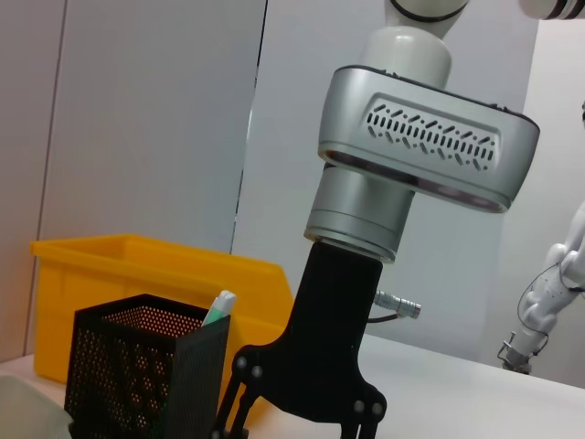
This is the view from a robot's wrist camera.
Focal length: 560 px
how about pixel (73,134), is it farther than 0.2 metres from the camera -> yep
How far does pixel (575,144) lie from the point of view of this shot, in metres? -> Depth: 2.204 metres.
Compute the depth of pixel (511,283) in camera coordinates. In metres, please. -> Somewhere near 2.311 metres.
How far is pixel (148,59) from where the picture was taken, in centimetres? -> Roughly 63.7 centimetres.
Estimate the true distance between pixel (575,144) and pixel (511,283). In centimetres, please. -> Estimated: 60.4 centimetres.
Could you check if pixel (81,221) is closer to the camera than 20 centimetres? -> nope
